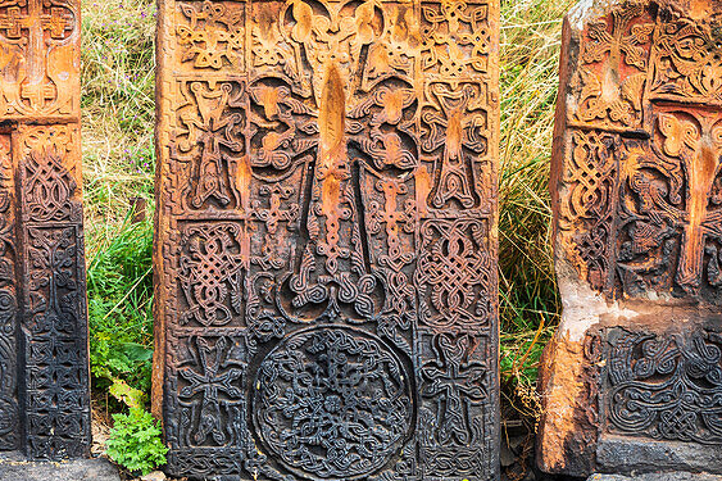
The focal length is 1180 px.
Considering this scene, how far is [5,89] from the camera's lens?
109 inches

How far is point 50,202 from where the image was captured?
2803 millimetres

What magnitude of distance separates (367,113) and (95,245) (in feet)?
4.22

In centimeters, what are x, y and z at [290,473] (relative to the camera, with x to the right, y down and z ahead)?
(-17, 58, 290)

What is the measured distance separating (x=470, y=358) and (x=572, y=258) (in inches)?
14.0

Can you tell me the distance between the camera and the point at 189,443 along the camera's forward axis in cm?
288

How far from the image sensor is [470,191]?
2863 mm

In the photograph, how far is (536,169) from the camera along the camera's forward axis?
3.66 metres

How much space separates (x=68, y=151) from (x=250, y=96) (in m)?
0.45

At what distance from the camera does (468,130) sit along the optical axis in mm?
2837

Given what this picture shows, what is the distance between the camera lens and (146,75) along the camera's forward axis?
4.44 meters

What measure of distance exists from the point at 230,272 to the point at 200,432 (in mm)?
402

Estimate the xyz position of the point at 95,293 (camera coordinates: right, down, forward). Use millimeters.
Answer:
(-783, 156, 3487)

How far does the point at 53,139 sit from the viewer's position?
2.79m

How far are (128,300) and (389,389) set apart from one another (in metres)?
0.97

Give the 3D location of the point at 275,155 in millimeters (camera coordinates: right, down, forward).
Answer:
(-204, -201, 2809)

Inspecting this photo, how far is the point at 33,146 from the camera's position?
2788 millimetres

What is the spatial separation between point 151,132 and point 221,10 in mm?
1573
